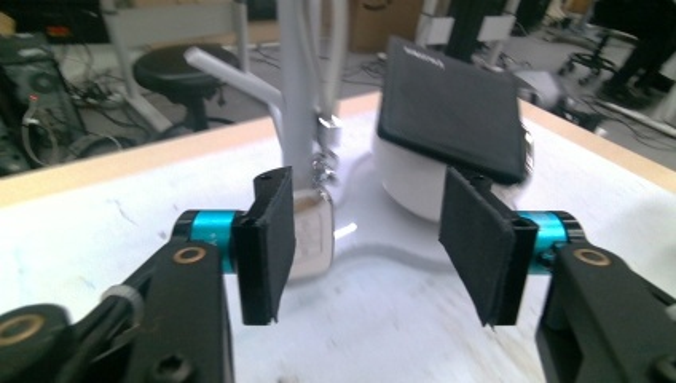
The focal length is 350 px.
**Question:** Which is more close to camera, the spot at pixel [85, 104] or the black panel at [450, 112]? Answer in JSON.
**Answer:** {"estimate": "black panel at [450, 112]"}

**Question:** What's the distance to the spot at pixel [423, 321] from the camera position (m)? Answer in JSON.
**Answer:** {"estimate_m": 0.248}

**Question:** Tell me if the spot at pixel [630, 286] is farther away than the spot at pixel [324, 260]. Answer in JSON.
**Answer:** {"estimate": false}

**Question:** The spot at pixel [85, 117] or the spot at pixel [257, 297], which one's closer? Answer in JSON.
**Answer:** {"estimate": "spot at pixel [257, 297]"}

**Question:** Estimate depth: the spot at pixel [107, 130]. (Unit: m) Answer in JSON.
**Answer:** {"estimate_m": 1.403}

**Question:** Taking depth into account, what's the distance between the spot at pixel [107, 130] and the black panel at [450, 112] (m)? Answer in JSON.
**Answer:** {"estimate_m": 1.555}

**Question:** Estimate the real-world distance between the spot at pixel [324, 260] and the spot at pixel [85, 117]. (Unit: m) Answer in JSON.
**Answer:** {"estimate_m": 1.642}

